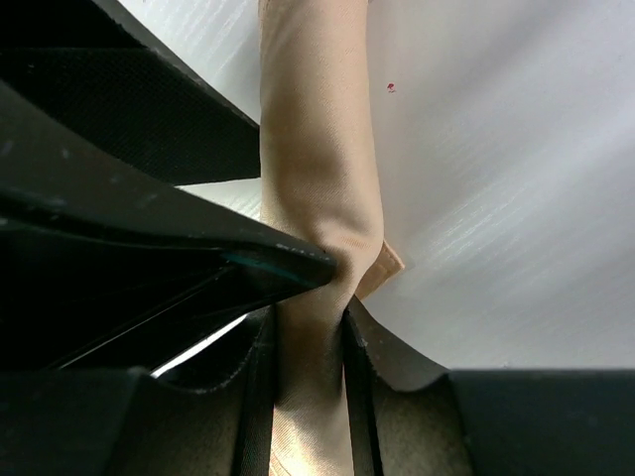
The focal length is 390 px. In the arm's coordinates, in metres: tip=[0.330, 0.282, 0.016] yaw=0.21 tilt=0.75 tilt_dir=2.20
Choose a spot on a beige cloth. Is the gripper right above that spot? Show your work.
Beige cloth: pixel (320, 183)
Spot straight below the gripper: (320, 285)
Offset right in the image ~ 0.012 m
Offset up in the image ~ 0.042 m
Image right, in the arm's axes = (cos(yaw), sin(yaw)) = (cos(0.21), sin(0.21)) = (0.978, 0.208)
Image up, in the arm's axes = (-sin(yaw), cos(yaw)) = (-0.208, 0.978)
Move = offset right * image right + offset up * image up = 0.012 * (0.978, 0.208) + 0.042 * (-0.208, 0.978) = (0.003, 0.044) m
New position = tip + move = (0.330, 0.282) + (0.003, 0.044) = (0.333, 0.326) m
Length of the move = sqrt(0.003**2 + 0.044**2) = 0.044 m
Lined up (within 0.02 m)? 0.044 >= 0.02, so no
